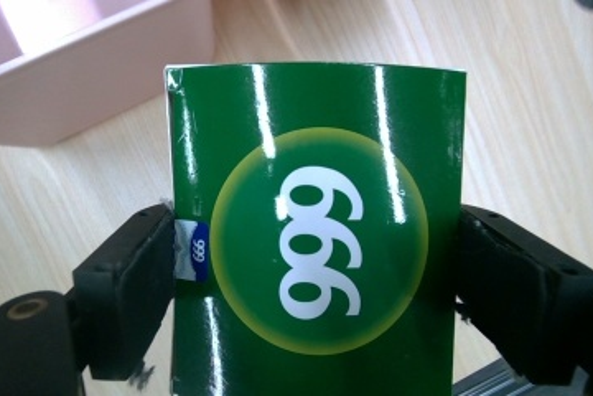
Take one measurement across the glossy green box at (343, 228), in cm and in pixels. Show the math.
True size ≈ 5.5 cm
Opposite edges: (210, 228), (454, 229)
Apparent size = √((454 - 210)² + (229 - 228)²) = 244 px
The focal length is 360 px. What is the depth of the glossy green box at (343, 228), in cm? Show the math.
Distance = focal length · true size / apparent size = 360 · 5.5 / 244 = 8.1 cm
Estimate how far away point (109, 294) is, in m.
0.062
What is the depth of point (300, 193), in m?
0.075
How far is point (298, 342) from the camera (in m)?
0.079
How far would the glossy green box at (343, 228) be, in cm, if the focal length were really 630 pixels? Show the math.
Distance = focal length · true size / apparent size = 630 · 5.5 / 244 = 14.2 cm
